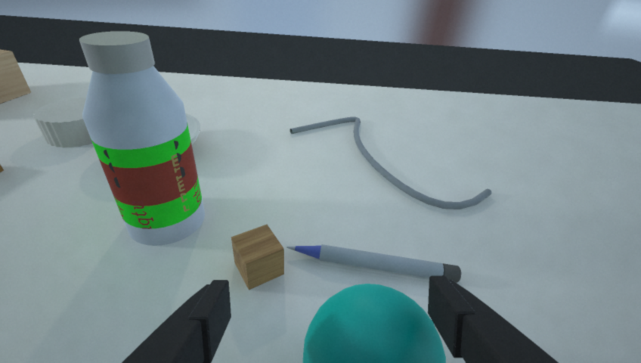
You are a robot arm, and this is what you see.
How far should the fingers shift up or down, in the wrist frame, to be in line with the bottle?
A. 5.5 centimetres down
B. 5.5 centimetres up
B.
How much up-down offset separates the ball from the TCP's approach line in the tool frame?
0.6 centimetres down
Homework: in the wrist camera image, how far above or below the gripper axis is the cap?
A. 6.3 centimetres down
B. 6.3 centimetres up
B.
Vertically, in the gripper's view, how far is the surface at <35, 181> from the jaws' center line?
1.8 centimetres up
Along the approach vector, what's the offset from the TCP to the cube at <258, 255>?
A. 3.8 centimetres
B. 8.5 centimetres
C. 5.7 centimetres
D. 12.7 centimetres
C.
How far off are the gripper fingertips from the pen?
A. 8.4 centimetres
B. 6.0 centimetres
A.
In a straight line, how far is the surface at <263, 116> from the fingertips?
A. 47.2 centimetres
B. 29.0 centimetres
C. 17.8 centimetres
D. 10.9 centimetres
B.
